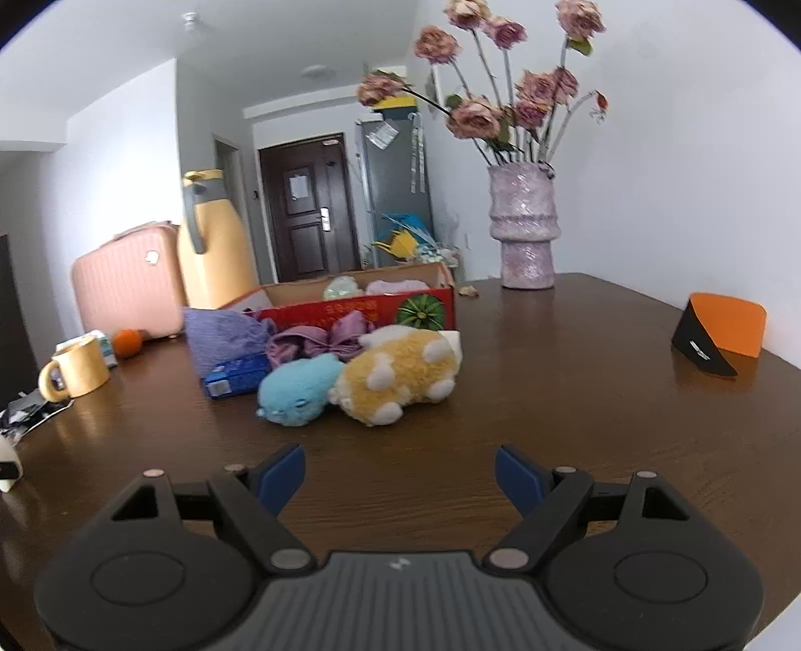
Is it true or false that the yellow-and-white plush seen at (401,375) lies on the side of the purple knit pouch opposite the left?
A: true
B: false

A

To swap the places of the purple knit pouch and the orange-black card seen at (720,333), which way in the image must the orange-black card seen at (720,333) move, left or right?
A: right
B: left

B

In a selfie-style mirrored version of this photo, is the blue tissue pack on the right side?
A: yes
B: no

A

Which piece, right or left, would the orange-black card seen at (720,333) land in if the picture were sliced top to bottom at a point between the blue tissue pack and the orange-black card seen at (720,333)?
A: right
B: left

A

